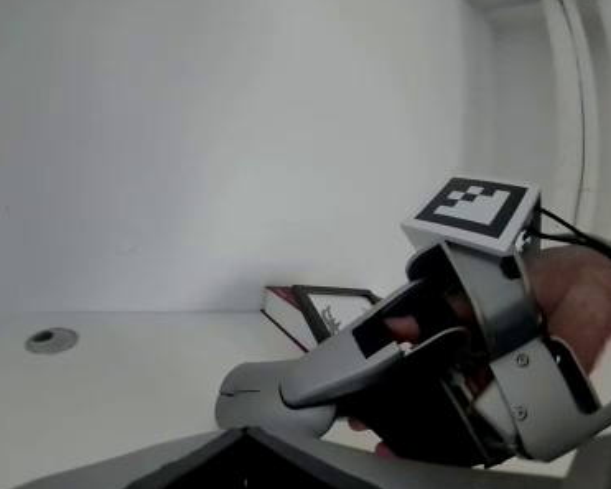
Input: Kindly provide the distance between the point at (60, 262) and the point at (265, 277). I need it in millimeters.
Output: Looks like 342 mm.
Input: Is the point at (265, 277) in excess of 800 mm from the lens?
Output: nope
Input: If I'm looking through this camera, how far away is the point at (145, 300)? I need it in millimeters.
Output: Close to 326 mm.
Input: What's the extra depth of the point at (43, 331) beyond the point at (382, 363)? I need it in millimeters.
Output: The point at (43, 331) is farther by 79 mm.
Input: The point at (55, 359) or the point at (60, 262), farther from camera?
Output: The point at (60, 262), by depth.
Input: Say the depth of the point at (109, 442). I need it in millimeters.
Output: Roughly 106 mm.
